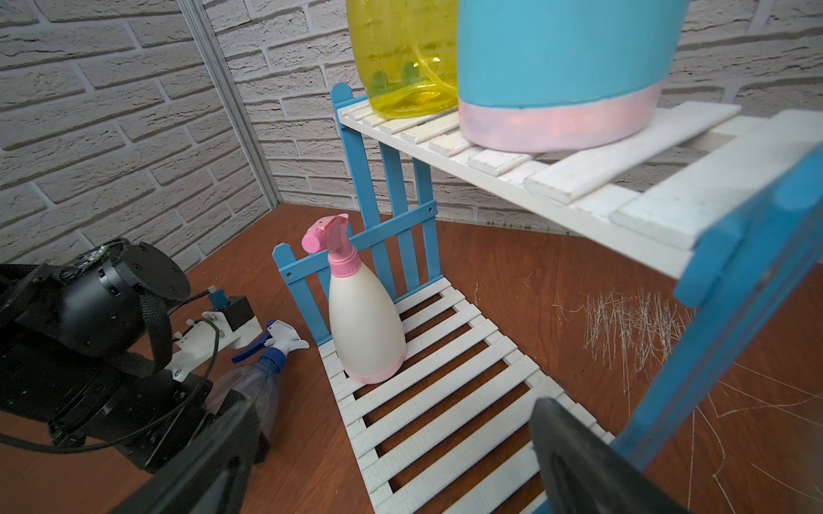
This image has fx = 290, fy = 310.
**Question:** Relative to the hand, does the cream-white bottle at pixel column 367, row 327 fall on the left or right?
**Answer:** Left.

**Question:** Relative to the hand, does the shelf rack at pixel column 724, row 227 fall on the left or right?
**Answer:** Right.

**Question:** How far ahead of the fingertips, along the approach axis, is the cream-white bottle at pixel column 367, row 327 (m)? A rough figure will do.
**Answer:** 0.18m.

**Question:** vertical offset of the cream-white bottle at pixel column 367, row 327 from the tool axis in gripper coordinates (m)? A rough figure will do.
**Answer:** Down: 0.12m.

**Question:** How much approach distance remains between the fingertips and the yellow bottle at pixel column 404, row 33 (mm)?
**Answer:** 146mm.

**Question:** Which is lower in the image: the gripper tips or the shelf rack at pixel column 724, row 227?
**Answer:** The gripper tips.

